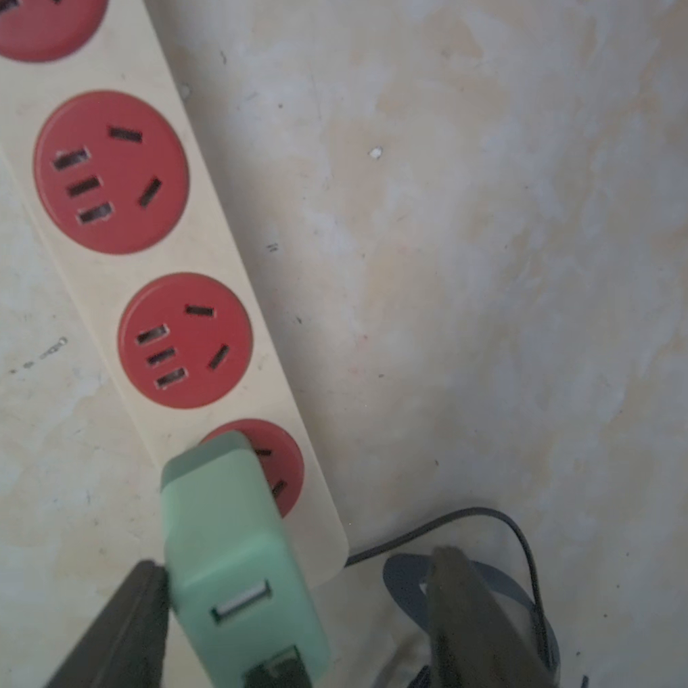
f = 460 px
(1) Which vertical edge of the picture, right or left, is furthest from the cream power strip?
Solution: Right
(2) Which way should the wrist shift in the image, left or right, to go from hovering above the mint-green plug block located at x=231, y=536 to hovering above the cream power strip?
Solution: Left
(3) If each object's y is its pixel distance from the top edge of the image, which is farther from zero, the mint-green plug block located at x=231, y=536 or the cream power strip?
Solution: The mint-green plug block
(4) Say the mint-green plug block located at x=231, y=536 is blown leftward. Does it drift toward the middle or the edge of the image?
Solution: The edge
